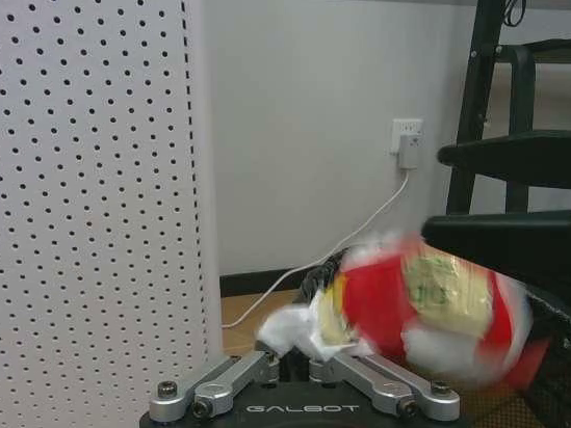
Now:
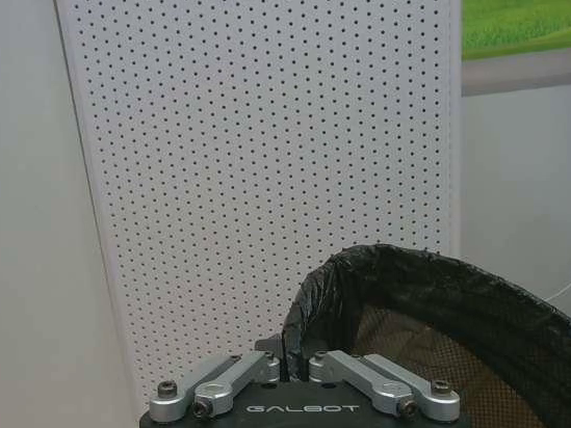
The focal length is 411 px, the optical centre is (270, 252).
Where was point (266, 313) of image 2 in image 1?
out of view
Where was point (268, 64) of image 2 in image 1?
out of view
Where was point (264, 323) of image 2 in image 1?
out of view
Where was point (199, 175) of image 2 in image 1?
out of view
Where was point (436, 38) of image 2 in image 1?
out of view
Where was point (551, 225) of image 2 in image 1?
[352, 160]
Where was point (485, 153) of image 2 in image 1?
[286, 70]
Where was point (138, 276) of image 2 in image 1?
out of view
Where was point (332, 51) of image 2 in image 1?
out of view
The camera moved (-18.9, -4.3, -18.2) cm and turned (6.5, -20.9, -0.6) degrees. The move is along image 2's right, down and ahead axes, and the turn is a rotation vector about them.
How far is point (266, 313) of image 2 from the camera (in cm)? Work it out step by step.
Match in image 1: out of view, so can't triangulate
Estimated depth: about 64.2 cm
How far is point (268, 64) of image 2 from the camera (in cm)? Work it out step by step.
Match in image 1: out of view, so can't triangulate
Estimated depth: about 55.9 cm
